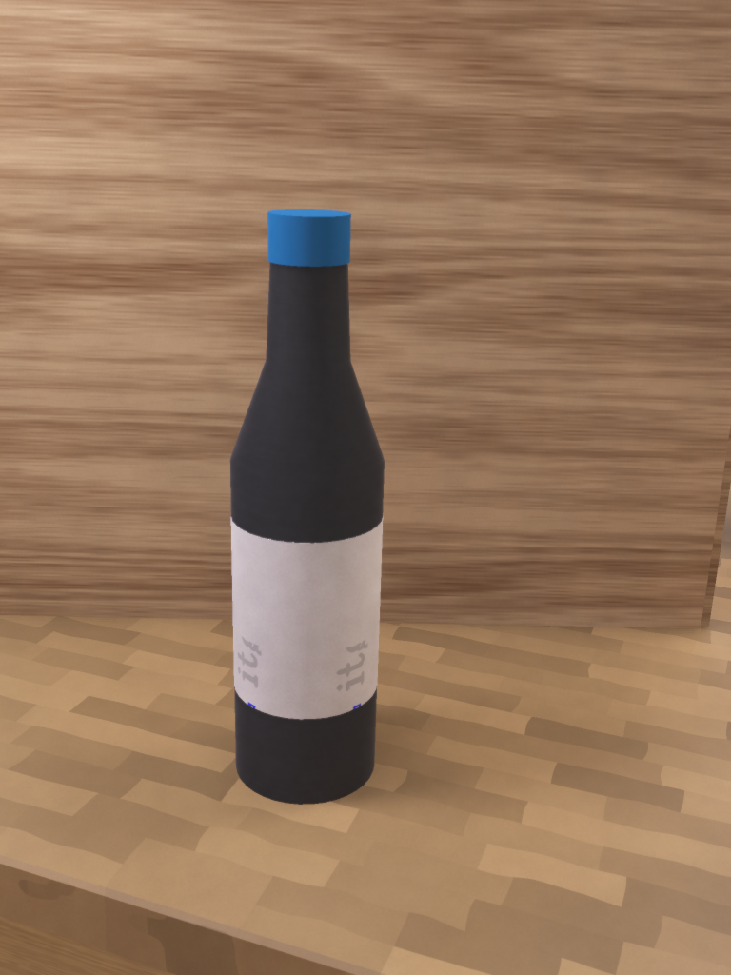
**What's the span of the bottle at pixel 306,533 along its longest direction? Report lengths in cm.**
23.3 cm

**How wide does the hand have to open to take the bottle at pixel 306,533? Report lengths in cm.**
5.8 cm

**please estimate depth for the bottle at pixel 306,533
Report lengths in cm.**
38.2 cm

